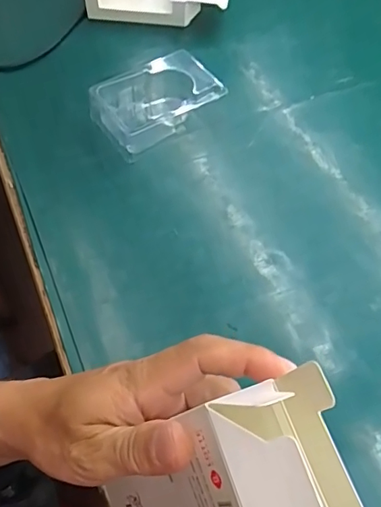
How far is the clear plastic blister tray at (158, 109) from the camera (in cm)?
56.8
